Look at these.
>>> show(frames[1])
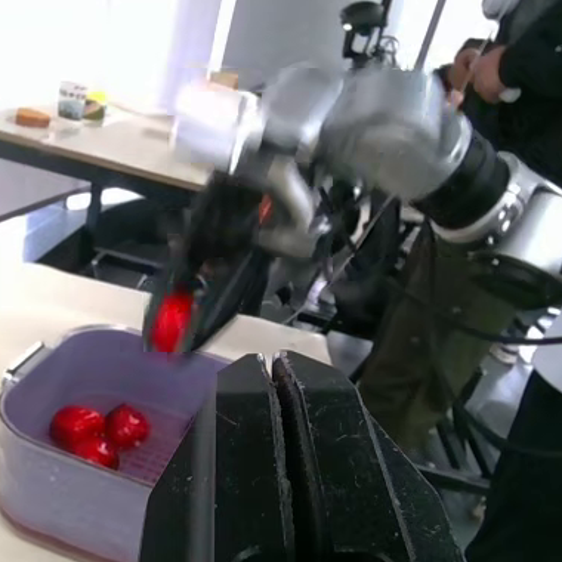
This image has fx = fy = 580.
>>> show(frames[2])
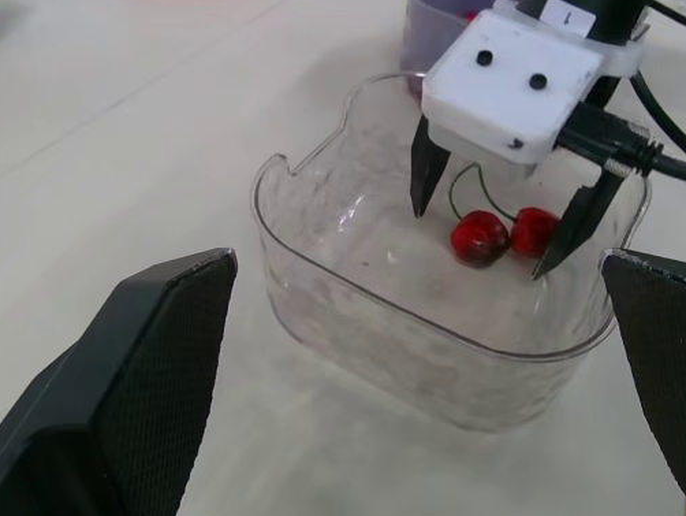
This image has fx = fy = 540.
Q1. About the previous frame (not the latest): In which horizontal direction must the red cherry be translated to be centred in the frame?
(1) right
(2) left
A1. (1)

